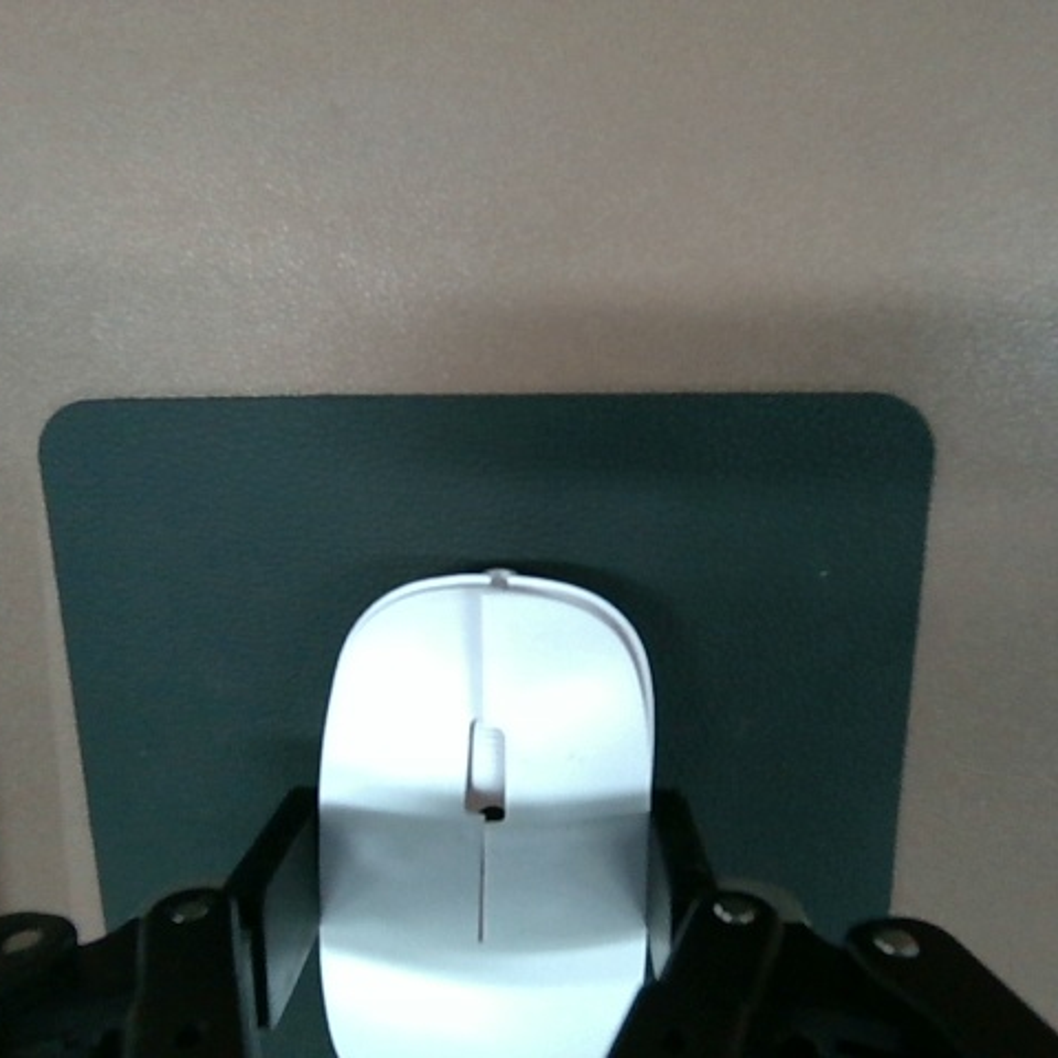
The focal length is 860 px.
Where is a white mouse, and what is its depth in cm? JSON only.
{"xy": [490, 721], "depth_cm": 13.6}
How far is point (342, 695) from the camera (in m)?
0.136
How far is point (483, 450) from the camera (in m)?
0.154
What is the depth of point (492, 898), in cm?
14.1
